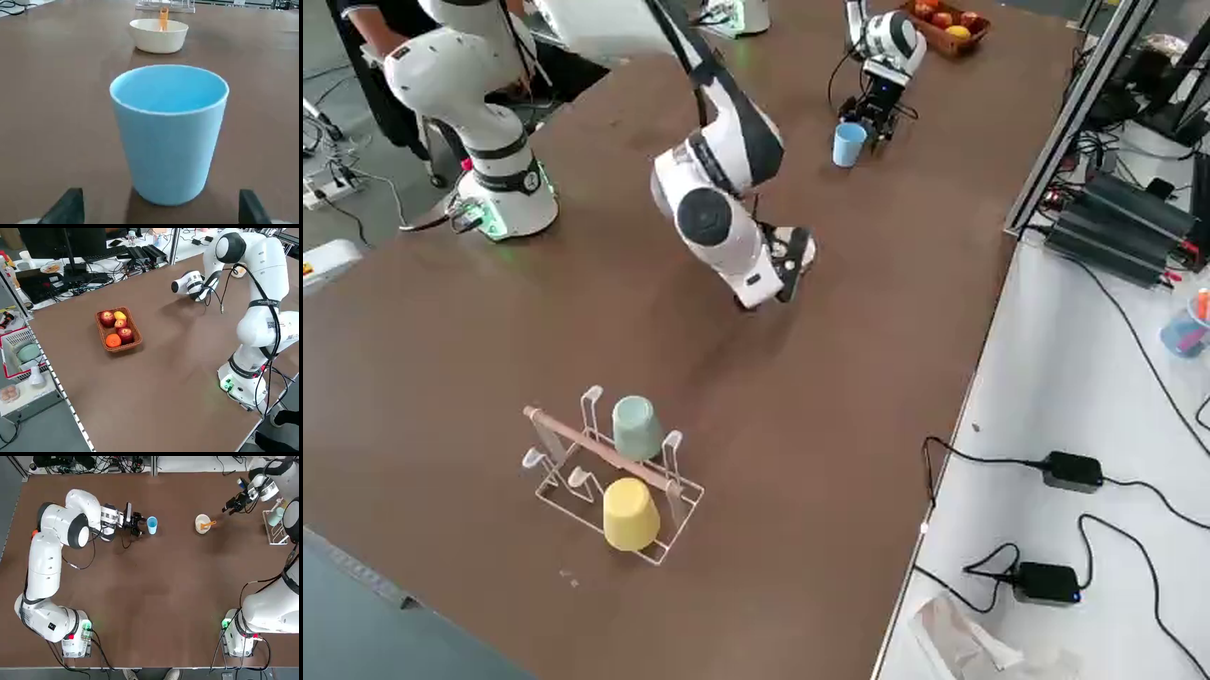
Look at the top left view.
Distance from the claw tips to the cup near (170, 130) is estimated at 3.9 cm.
